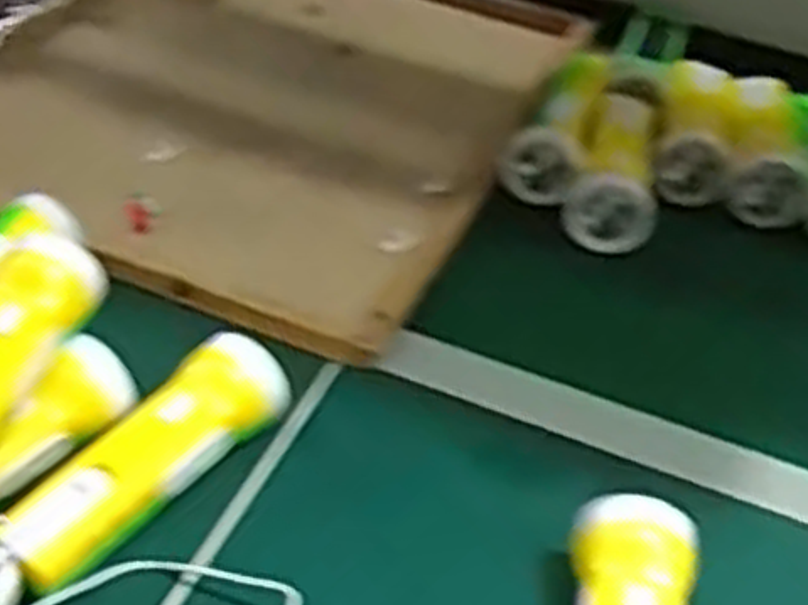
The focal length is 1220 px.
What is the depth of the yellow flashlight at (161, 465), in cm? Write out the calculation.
Edge pixels: (15, 558), (272, 354)
Real span ≈ 16.5 cm
Span in the image = √((272 − 15)² + (558 − 354)²) = 328 px
Distance = focal length × real span / span in the image = 1220 × 16.5 / 328 = 61.4 cm
